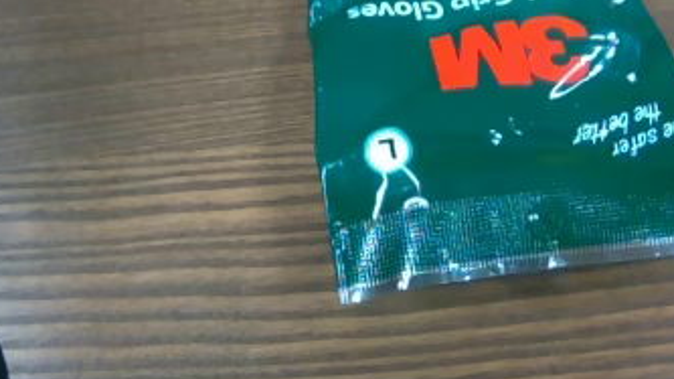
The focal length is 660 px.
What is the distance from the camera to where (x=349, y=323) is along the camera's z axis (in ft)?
0.727

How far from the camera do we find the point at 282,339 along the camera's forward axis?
21.9cm

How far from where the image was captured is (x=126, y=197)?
0.769 ft

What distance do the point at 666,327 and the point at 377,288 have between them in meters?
0.104

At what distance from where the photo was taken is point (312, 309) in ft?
0.731

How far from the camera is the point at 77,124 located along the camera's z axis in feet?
0.800

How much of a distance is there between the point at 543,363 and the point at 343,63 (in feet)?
0.403

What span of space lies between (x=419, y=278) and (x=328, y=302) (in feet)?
0.108

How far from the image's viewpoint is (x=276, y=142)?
0.245 meters

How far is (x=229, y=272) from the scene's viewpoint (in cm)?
22.6

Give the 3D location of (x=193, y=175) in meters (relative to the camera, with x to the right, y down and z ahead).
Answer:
(-0.051, -0.006, 0.239)

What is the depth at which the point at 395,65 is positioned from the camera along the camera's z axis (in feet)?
0.761

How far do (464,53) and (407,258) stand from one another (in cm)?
7.8

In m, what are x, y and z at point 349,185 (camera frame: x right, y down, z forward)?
(0.004, -0.002, 0.215)

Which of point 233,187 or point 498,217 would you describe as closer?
point 498,217

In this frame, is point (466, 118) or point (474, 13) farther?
point (474, 13)

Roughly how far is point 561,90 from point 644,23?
48mm

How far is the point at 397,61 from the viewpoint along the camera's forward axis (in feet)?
0.765

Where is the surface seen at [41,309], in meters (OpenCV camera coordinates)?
(-0.093, 0.037, 0.219)

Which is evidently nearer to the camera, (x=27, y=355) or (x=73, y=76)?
(x=27, y=355)

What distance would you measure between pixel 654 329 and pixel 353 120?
12.6cm
